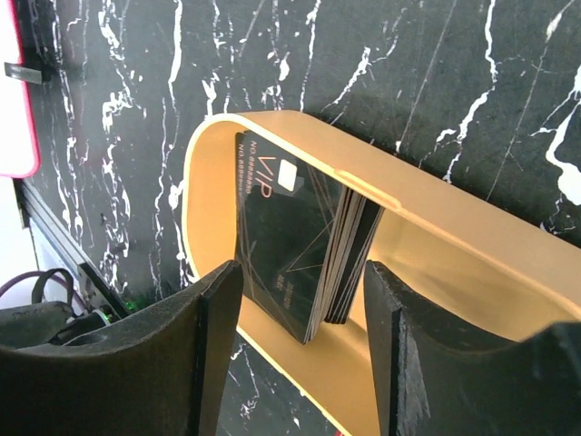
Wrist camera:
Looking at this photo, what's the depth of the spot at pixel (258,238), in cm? roughly 18.4 cm
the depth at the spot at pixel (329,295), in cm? roughly 17.1 cm
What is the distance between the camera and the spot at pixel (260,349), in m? roughly 0.183 m
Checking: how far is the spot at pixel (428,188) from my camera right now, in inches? roughly 4.9 in
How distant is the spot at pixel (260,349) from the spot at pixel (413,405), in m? roughly 0.126 m
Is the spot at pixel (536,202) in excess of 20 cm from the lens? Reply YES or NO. NO
